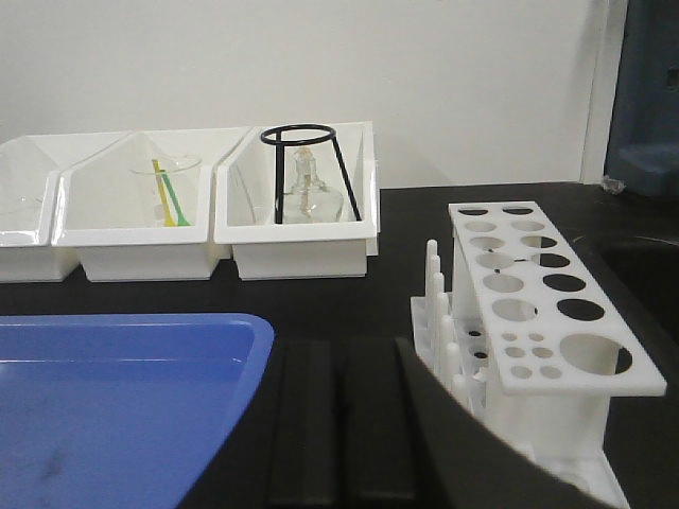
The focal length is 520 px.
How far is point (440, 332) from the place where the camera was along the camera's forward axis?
330 mm

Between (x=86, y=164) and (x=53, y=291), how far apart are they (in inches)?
5.37

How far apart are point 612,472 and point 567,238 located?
334 mm

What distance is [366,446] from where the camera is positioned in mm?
77

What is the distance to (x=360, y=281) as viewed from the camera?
516 millimetres

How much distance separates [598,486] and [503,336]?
10.1 cm

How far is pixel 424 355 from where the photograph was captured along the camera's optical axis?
0.39m

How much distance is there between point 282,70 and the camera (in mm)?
712

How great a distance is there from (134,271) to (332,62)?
378 millimetres

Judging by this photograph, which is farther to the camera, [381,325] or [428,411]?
[381,325]

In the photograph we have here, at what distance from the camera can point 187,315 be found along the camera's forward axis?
0.42m

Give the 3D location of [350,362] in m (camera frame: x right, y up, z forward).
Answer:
(0.003, -0.024, 0.100)

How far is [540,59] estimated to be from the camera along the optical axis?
0.68 m

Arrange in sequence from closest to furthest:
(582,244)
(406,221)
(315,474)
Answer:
1. (315,474)
2. (582,244)
3. (406,221)

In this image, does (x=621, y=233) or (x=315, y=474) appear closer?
(x=315, y=474)

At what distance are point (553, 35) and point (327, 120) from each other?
1.025ft

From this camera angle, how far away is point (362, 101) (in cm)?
72.1

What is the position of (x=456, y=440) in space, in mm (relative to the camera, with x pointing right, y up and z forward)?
(17, -29, 74)

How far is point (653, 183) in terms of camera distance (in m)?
0.62

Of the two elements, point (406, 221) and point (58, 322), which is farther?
point (406, 221)

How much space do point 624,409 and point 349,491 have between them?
0.34 meters

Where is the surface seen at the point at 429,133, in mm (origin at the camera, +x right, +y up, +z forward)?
(129, 148, 732)

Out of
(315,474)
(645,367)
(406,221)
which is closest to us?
(315,474)
